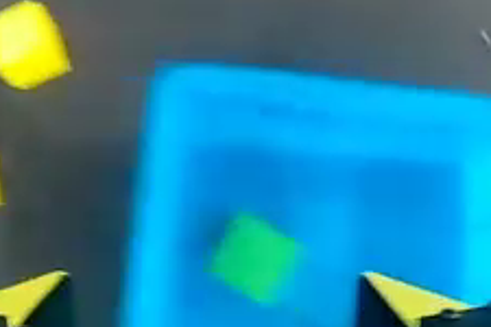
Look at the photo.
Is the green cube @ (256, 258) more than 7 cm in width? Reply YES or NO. NO
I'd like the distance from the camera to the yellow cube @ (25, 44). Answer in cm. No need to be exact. It's roughly 21 cm from the lens.
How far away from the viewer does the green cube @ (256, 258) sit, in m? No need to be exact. 0.18 m or so.
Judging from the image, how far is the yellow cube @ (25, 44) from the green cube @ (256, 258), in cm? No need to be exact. About 15 cm, straight-line.
